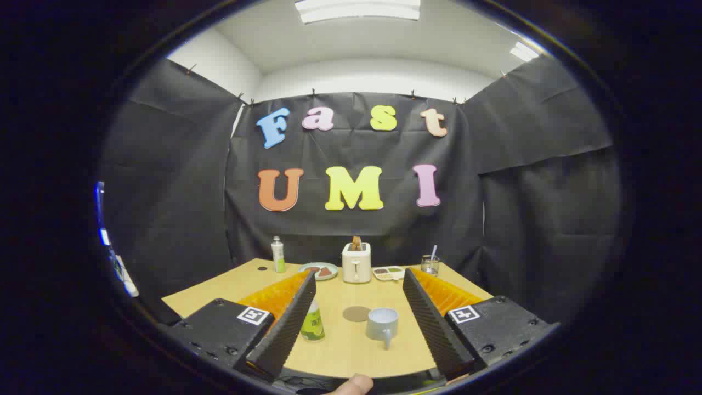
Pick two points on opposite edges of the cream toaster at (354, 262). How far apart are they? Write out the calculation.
Actual size ≈ 12.0 cm
Edge pixels: (342, 262), (371, 262)
Apparent size = 371 − 342 = 29 px
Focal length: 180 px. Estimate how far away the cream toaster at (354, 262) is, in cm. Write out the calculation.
Distance from the camera = focal length × actual size ÷ apparent size = 180 × 12.0 ÷ 29 = 74.5 cm
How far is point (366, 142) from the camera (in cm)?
107.2
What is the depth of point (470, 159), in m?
1.019
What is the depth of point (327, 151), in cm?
107.3
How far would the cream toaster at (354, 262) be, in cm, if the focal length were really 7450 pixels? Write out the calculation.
Distance from the camera = focal length × actual size ÷ apparent size = 7450 × 12.0 ÷ 29 = 3082.8 cm
